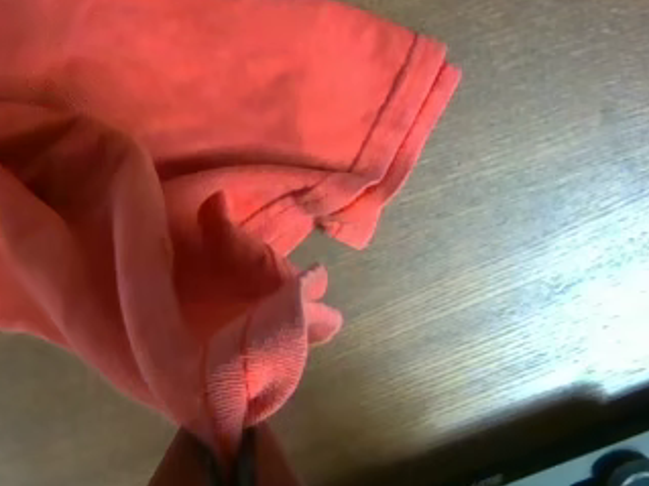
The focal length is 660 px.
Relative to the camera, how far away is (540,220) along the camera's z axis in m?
0.337

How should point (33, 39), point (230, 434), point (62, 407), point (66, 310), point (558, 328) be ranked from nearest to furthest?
point (230, 434) < point (66, 310) < point (33, 39) < point (62, 407) < point (558, 328)

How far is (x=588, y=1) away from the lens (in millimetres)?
323

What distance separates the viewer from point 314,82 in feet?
0.999

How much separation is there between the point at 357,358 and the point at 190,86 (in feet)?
0.508

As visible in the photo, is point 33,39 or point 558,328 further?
point 558,328

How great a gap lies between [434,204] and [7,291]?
0.206 m

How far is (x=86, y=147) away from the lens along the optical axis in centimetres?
28.5

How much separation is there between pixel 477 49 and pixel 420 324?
13.4 cm

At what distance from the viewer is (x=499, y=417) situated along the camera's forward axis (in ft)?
1.150

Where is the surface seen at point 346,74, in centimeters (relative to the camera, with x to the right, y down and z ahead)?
(1.0, -7.8, 30.6)

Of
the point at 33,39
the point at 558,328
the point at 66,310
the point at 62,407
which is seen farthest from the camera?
the point at 558,328

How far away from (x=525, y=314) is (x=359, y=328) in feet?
0.270

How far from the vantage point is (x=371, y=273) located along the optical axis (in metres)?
0.328

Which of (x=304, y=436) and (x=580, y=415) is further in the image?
(x=580, y=415)

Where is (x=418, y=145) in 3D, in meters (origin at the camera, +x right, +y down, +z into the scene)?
(0.042, -0.046, 0.317)

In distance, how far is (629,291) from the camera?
350 millimetres

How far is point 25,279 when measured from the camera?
274mm

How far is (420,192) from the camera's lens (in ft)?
1.067

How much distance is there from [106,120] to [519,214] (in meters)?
0.202

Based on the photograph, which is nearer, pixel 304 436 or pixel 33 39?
pixel 33 39

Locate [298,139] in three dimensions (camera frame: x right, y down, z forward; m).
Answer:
(-0.013, -0.049, 0.308)

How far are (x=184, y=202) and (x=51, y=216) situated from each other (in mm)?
59
